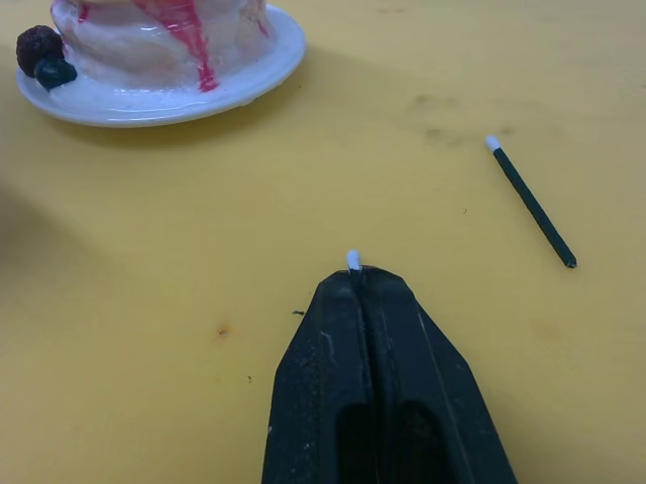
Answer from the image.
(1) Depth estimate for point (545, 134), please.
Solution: Approximately 16.2 cm.
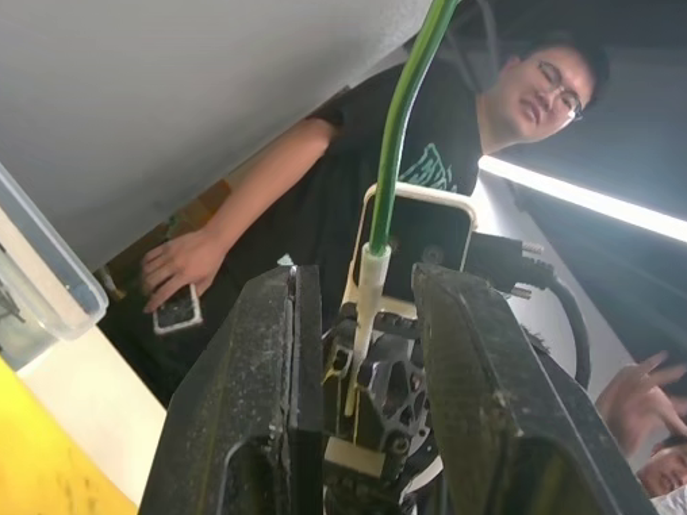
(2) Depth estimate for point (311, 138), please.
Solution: Approximately 87.0 cm.
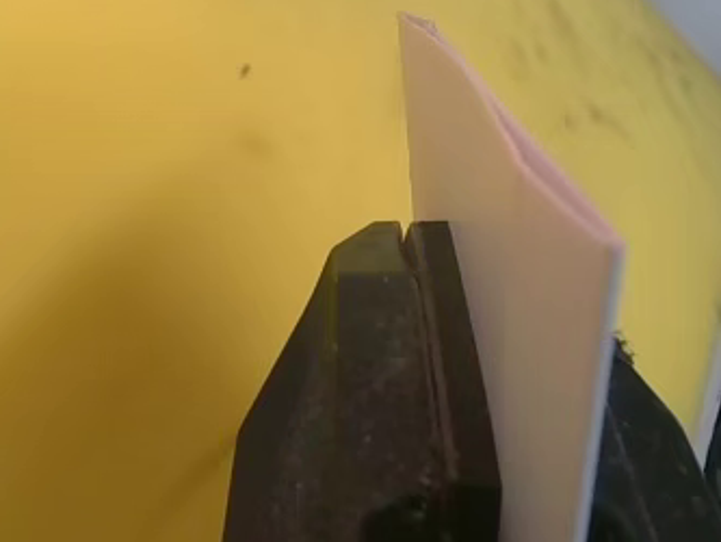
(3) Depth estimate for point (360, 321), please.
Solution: Approximately 7.1 cm.
